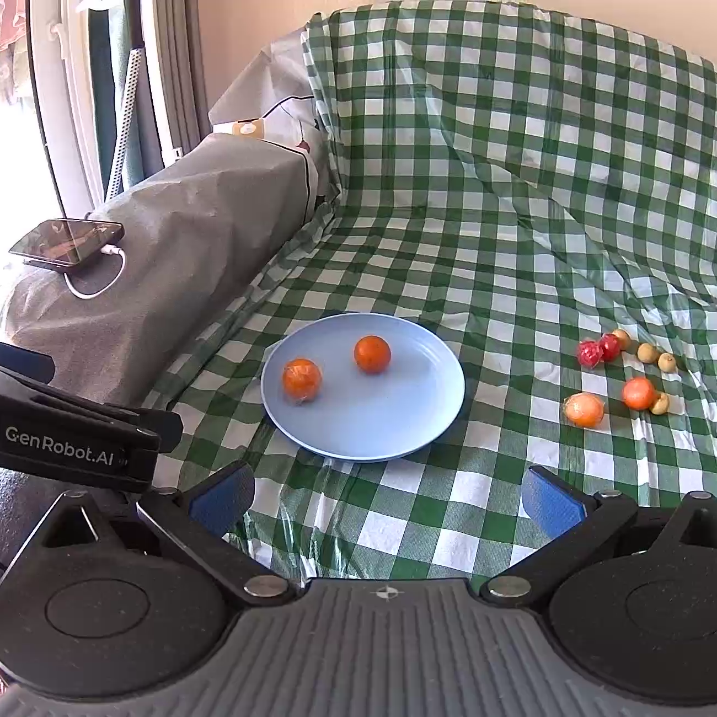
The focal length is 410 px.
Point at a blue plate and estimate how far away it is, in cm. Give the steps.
Location: (363, 417)
Edges: (261, 387), (464, 387)
Span in pixels = 464 − 261 = 203 px
Actual span ≈ 19.4 cm
Depth = focal length × actual span / span in pixels = 410 × 19.4 / 203 = 39.2 cm
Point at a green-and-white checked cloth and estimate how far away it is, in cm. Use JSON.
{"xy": [544, 180], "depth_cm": 61.3}
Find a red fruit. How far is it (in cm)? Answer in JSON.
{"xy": [589, 352], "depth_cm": 44.1}
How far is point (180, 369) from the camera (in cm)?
38.1
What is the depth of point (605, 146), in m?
0.553
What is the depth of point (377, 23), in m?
0.546
